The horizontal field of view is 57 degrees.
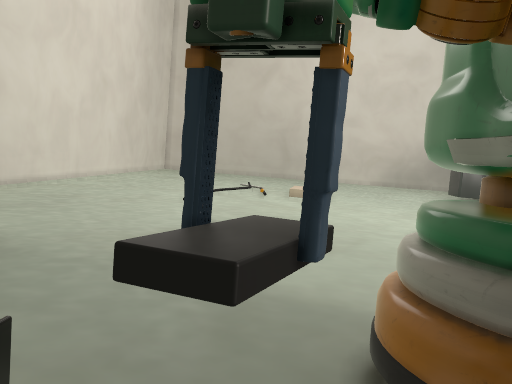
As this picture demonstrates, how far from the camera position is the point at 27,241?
1079mm

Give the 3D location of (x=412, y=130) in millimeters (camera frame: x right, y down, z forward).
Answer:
(1657, -651, 5007)

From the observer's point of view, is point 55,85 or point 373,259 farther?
point 55,85

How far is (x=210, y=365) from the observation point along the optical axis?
1.731 ft

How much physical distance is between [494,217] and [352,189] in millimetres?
3737

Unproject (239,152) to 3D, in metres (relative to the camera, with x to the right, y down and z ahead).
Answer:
(-0.179, -0.429, 5.142)

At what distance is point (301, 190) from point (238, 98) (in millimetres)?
2523

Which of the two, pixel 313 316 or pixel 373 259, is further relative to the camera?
pixel 373 259

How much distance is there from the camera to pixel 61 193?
81.98 inches

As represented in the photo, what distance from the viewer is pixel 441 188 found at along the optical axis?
503.2 cm

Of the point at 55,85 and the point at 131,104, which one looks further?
the point at 131,104

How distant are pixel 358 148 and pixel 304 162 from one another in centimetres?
59.3

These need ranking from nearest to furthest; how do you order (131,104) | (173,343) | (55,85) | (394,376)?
1. (394,376)
2. (173,343)
3. (55,85)
4. (131,104)

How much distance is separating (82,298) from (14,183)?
1885 millimetres

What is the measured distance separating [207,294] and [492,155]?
0.36 meters

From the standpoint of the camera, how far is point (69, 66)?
2.82 meters

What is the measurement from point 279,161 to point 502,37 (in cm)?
472.7

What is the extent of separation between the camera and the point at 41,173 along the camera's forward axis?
2595 mm

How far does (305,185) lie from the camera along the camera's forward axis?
242mm

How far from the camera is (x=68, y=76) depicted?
2814 millimetres

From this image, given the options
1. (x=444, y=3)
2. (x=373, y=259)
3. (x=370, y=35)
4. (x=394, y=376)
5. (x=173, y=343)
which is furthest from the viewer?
(x=370, y=35)

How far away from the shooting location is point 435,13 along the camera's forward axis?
38.4cm

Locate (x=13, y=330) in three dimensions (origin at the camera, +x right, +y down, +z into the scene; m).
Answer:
(-0.298, 0.170, 0.581)
